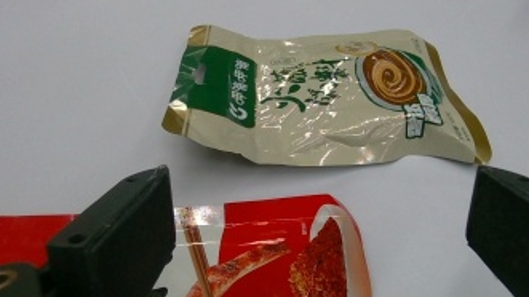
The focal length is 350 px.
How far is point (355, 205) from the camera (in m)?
0.180
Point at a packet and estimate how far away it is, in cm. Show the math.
Position in the image: (333, 99)
Endpoints: (174, 93), (461, 100)
Size in pixels = sqrt((461 - 174)^2 + (100 - 93)^2) = 287 px
True size: about 17.7 cm
Distance = focal length * true size / size in pixels = 350 * 17.7 / 287 = 21.6 cm
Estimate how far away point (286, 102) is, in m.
0.213
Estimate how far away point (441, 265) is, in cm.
16.1
